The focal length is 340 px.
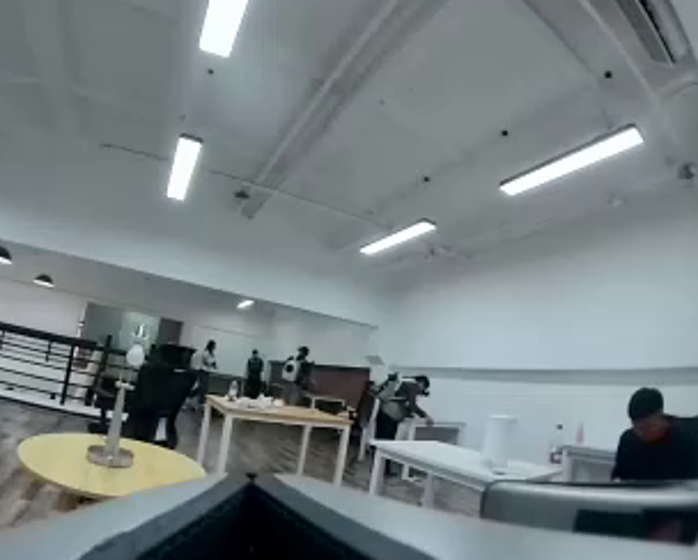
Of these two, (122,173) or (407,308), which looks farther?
(407,308)

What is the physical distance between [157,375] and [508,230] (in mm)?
4355

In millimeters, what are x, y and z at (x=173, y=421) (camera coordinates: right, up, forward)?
(-1168, -987, 2056)

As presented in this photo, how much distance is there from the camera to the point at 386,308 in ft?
20.12

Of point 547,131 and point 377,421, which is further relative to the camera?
point 377,421

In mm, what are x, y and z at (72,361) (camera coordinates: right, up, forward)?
(-3488, -1050, 3439)

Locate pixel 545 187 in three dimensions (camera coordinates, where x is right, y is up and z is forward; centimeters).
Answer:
(217.1, 100.6, 375.0)

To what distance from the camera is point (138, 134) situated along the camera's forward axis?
11.459 ft

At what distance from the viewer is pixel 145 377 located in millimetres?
1842

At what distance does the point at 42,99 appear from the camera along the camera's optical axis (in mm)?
2745

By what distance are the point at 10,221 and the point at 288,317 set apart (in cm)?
471.1

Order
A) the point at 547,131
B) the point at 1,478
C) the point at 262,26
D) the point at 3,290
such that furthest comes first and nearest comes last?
the point at 3,290 → the point at 547,131 → the point at 262,26 → the point at 1,478

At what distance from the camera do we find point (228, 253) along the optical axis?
4.80 m

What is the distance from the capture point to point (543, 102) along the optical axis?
2.78 m

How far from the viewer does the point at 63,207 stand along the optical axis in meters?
3.60

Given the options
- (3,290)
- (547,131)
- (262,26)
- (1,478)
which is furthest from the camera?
(3,290)

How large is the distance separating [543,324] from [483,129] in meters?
2.34

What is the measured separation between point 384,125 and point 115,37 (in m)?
2.63

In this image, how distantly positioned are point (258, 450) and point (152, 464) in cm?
358.8

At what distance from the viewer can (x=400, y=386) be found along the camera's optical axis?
424.4cm

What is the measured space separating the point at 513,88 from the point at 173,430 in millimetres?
3727

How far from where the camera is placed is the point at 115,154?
3.80m

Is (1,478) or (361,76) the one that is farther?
(361,76)
